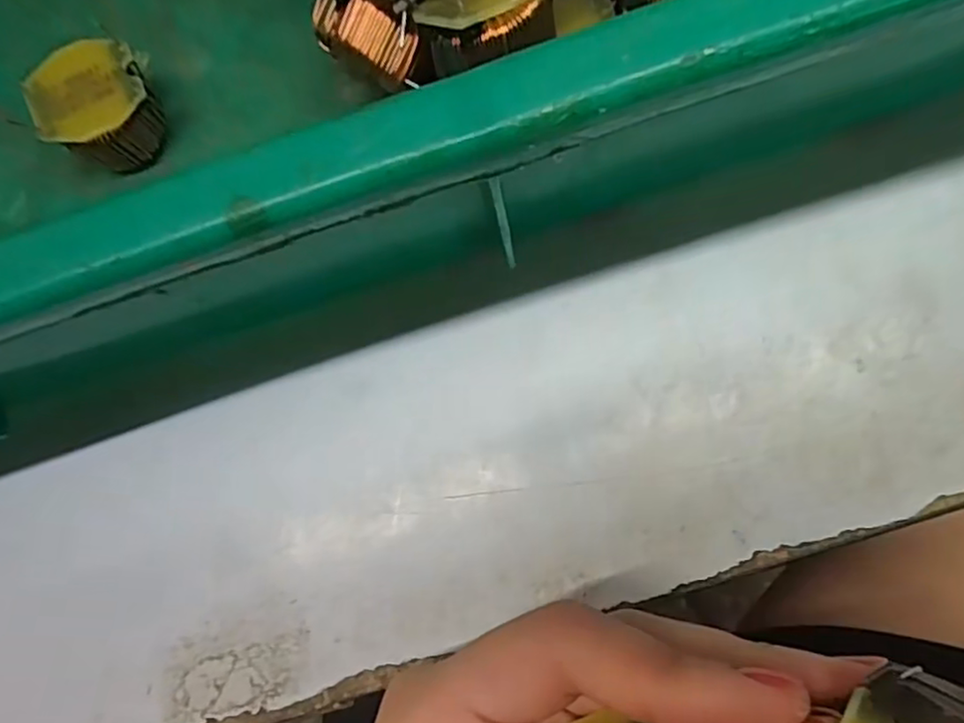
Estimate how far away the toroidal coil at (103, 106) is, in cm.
18.2
